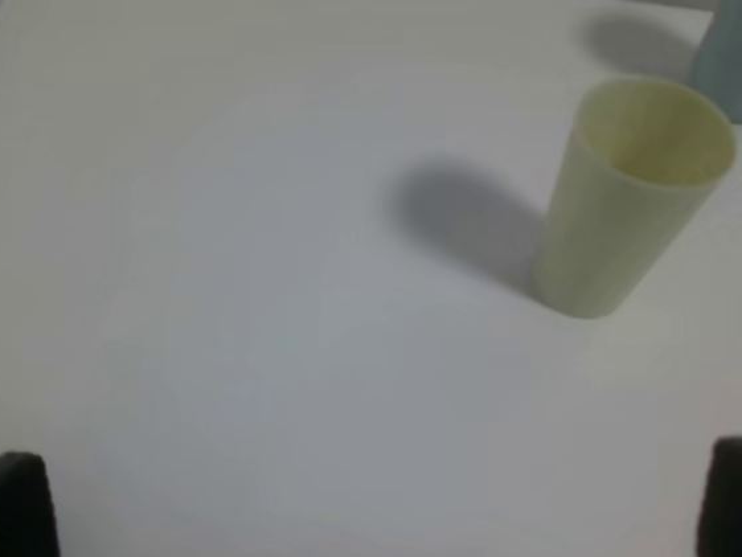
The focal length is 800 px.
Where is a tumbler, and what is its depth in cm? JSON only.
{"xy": [626, 196], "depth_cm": 30.8}
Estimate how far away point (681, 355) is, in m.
0.381
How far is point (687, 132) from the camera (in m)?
0.327
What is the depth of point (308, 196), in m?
0.431
